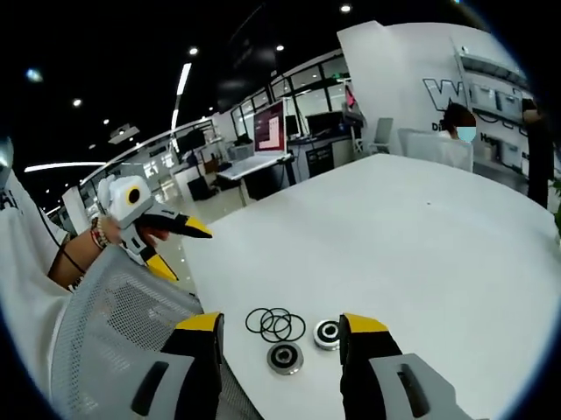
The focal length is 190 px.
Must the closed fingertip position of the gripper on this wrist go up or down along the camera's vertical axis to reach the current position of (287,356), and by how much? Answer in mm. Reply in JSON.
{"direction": "down", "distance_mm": 93}

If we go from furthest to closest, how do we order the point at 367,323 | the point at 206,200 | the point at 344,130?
1. the point at 206,200
2. the point at 344,130
3. the point at 367,323

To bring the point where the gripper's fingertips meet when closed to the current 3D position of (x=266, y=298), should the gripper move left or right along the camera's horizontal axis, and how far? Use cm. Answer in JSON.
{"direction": "left", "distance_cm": 2.9}

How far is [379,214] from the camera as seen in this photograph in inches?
16.76

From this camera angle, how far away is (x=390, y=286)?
245 millimetres

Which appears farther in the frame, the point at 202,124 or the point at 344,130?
the point at 202,124

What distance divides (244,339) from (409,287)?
0.860ft

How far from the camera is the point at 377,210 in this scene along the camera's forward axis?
0.447 metres

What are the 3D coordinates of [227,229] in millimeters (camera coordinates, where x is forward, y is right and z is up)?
(527, -160, -17)

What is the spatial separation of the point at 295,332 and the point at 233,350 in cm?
9.1

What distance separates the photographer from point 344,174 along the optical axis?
74.9cm

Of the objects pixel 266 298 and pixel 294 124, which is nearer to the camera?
pixel 266 298

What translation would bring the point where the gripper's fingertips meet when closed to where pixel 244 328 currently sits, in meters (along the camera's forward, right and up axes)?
(0.114, -0.060, -0.093)

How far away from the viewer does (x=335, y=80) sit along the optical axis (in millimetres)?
2514

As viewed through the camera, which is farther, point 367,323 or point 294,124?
point 294,124

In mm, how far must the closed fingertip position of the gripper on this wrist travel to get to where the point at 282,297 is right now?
165

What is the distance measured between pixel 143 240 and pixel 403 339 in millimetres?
392

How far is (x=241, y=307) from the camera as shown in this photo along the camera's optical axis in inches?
10.85

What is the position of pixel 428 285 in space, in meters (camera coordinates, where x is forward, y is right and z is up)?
(0.218, 0.235, -0.100)

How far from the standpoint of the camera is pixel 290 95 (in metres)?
3.320

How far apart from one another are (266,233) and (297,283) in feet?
0.640

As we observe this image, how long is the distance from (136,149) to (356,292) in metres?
5.332

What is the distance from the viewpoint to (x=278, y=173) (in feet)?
7.013

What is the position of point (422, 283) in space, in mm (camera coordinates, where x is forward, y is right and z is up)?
(228, 228, -97)

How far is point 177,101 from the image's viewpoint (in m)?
2.690

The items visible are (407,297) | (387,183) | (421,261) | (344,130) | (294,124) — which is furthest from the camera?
(294,124)

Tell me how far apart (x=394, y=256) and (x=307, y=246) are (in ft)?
0.587
